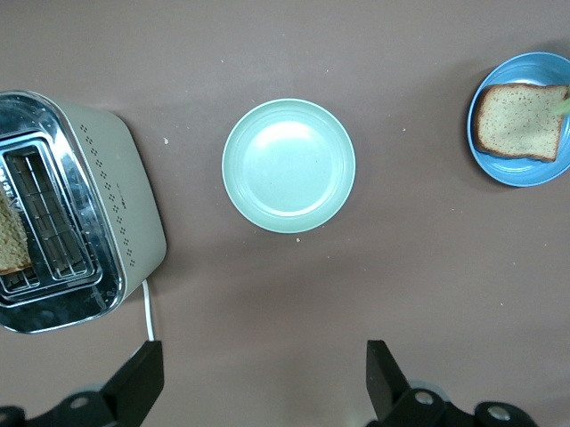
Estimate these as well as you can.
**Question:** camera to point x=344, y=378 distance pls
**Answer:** I'd estimate 24.0 inches.

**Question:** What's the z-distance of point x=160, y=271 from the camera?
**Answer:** Point x=160, y=271 sits about 21.9 inches away.

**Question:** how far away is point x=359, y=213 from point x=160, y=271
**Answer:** Just about 13.1 inches.

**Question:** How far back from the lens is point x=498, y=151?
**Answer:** 20.5 inches.

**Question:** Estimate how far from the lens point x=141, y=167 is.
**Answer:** It's about 19.7 inches away.

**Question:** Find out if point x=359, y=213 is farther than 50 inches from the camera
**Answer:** No.

